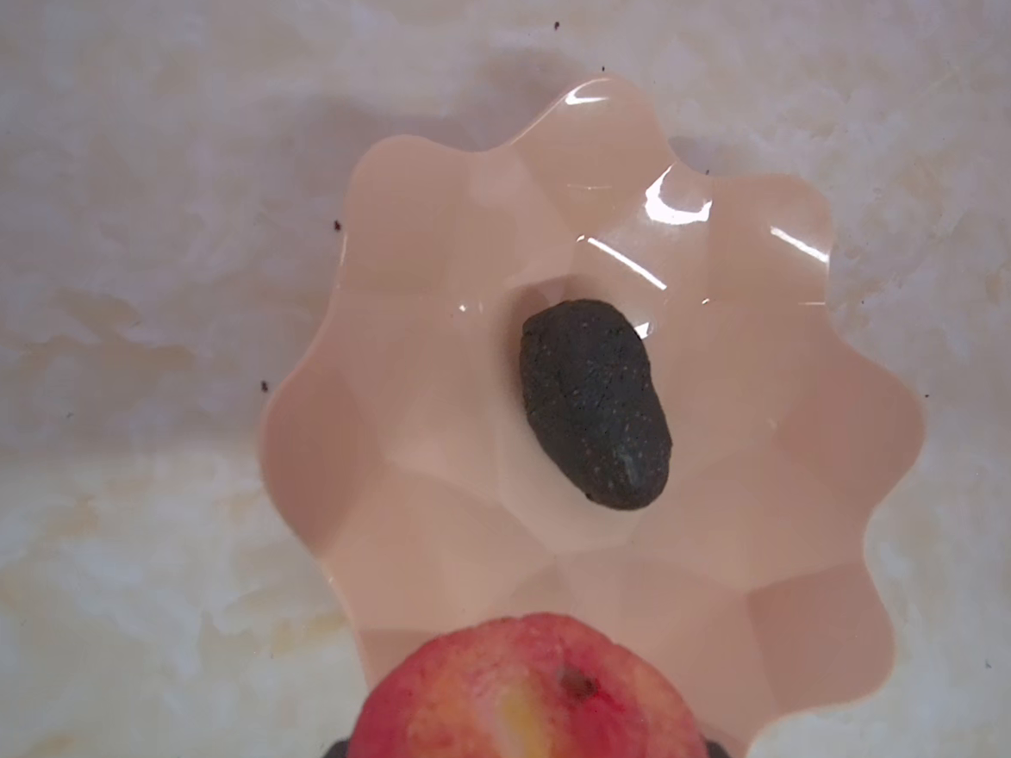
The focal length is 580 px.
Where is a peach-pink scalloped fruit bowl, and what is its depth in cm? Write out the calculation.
Pixel: (448, 529)
Edge pixels: (312, 344), (910, 463)
Size in the image = sqrt((910 - 312)**2 + (463 - 344)**2) = 610 px
Real size ~ 23.9 cm
Depth = focal length * real size / size in the image = 580 * 23.9 / 610 = 22.7 cm
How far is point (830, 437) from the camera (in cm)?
25.5
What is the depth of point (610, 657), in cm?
9.0
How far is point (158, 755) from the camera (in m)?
0.206
